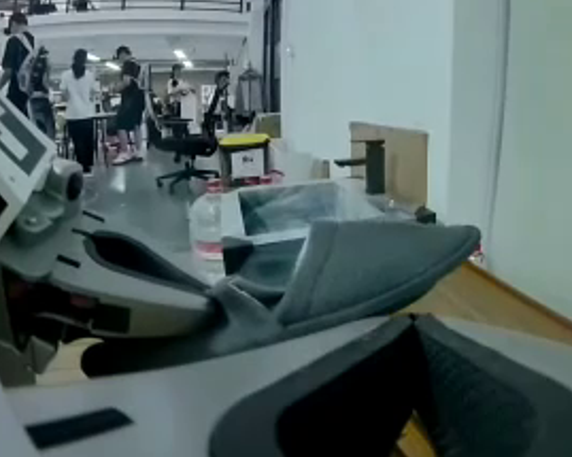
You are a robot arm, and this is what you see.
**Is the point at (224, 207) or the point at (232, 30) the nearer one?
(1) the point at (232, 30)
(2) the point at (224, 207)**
2

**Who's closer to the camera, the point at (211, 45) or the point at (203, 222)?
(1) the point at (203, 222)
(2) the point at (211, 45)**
1

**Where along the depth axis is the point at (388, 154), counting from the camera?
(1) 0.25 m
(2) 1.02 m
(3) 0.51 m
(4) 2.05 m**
2

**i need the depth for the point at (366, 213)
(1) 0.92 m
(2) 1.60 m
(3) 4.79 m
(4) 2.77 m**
1

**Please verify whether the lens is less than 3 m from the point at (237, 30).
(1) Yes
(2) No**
2

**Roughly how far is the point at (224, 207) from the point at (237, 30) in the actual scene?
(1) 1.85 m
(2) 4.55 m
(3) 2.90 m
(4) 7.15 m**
4

